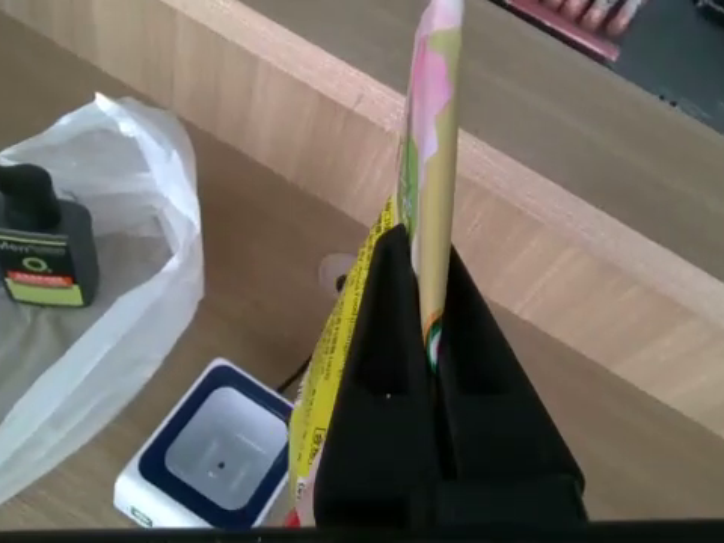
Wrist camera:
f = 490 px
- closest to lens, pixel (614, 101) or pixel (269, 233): pixel (614, 101)
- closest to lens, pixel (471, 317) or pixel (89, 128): pixel (471, 317)
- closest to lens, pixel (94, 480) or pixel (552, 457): pixel (552, 457)
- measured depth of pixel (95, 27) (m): 0.514
